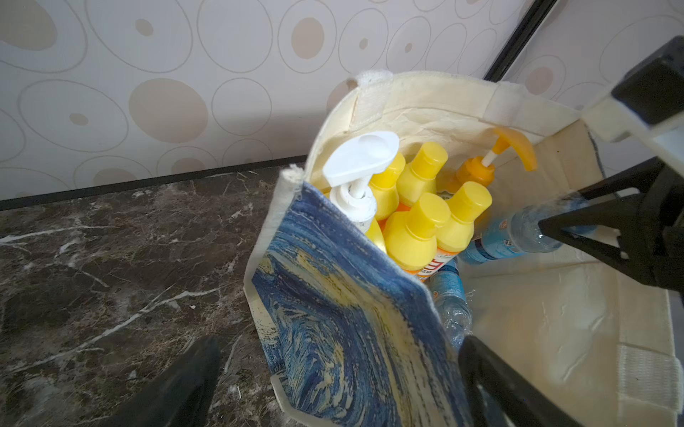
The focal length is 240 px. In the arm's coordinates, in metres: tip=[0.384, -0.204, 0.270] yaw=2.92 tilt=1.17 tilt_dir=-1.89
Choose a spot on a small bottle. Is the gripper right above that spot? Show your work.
Small bottle: at (445, 282)
Going straight down, the gripper lands at: (296, 394)
Offset right in the picture ≈ 0.210 m
Offset up in the picture ≈ 0.132 m
Picture right, in the arm's axes = (cos(yaw), sin(yaw)) = (cos(2.92), sin(2.92)) = (-0.976, 0.220)
Picture up, in the arm's axes = (-sin(yaw), cos(yaw)) = (-0.220, -0.976)
Move = offset right × picture right + offset up × picture up = 0.210 × (-0.976, 0.220) + 0.132 × (-0.220, -0.976) = (-0.234, -0.083) m
Target = tip + move = (0.384, -0.204) + (-0.234, -0.083) = (0.150, -0.287) m
Distance to move = √((-0.234)² + (-0.083)²) = 0.248 m
Lined up (within 0.02 m)? 0.248 ≥ 0.02, so no
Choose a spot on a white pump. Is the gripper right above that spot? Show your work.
White pump: at (364, 154)
Going straight down, the gripper lands at: (296, 394)
Offset right in the picture ≈ 0.008 m
Offset up in the picture ≈ 0.083 m
Picture right, in the arm's axes = (cos(yaw), sin(yaw)) = (cos(2.92), sin(2.92)) = (-0.976, 0.220)
Picture up, in the arm's axes = (-sin(yaw), cos(yaw)) = (-0.220, -0.976)
Move = offset right × picture right + offset up × picture up = 0.008 × (-0.976, 0.220) + 0.083 × (-0.220, -0.976) = (-0.026, -0.079) m
Target = tip + move = (0.384, -0.204) + (-0.026, -0.079) = (0.358, -0.283) m
Distance to move = √((-0.026)² + (-0.079)²) = 0.083 m
Lined up (within 0.02 m)? 0.083 ≥ 0.02, so no
